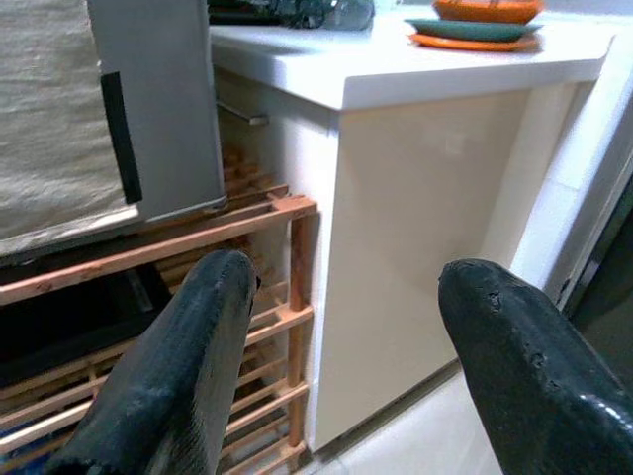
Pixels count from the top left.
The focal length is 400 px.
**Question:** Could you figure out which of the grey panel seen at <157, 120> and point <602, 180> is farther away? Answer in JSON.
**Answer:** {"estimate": "point <602, 180>"}

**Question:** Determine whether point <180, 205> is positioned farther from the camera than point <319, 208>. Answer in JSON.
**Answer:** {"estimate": false}

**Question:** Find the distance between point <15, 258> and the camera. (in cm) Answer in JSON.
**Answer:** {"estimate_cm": 34.8}

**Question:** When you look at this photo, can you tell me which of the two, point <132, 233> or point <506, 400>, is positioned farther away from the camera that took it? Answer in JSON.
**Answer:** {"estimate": "point <132, 233>"}

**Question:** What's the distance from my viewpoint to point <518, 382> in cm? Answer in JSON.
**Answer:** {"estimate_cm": 6.6}

